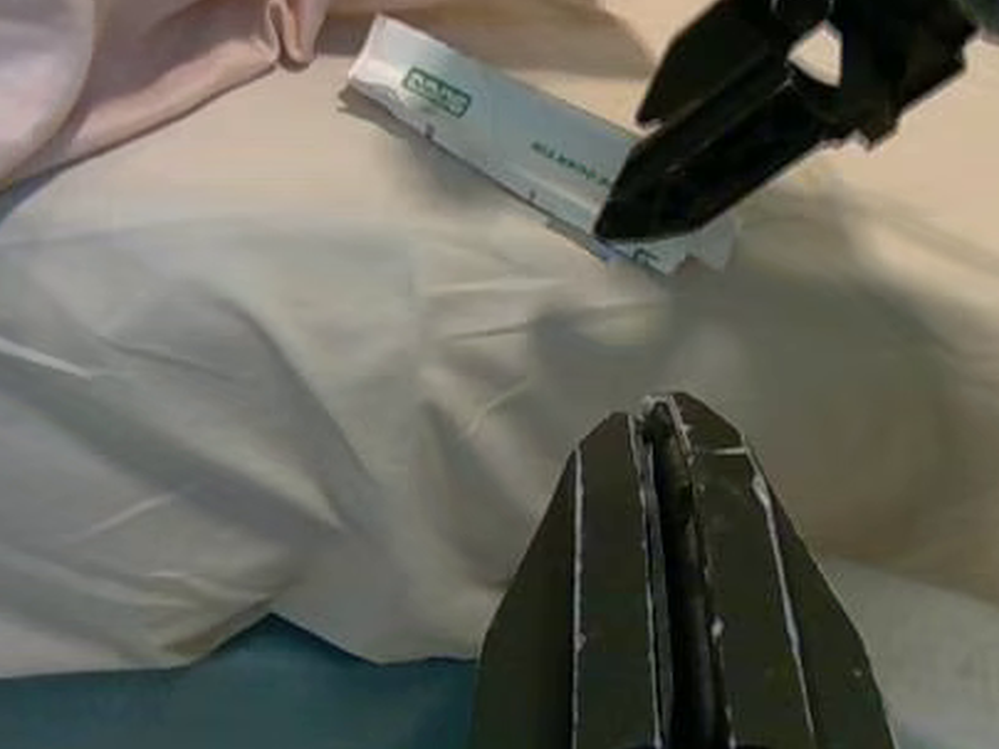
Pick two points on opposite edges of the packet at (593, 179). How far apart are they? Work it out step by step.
Real size: about 15.7 cm
Endpoints: (370, 32), (722, 265)
Size in the image = sqrt((722 - 370)^2 + (265 - 32)^2) = 422 px
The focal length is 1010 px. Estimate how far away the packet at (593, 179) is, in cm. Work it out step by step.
Distance = focal length * real size / size in the image = 1010 * 15.7 / 422 = 37.6 cm
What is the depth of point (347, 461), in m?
0.352
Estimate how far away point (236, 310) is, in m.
0.324
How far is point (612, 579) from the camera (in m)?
0.077
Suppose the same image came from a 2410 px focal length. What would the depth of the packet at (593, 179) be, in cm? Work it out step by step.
Distance = focal length * real size / size in the image = 2410 * 15.7 / 422 = 89.7 cm
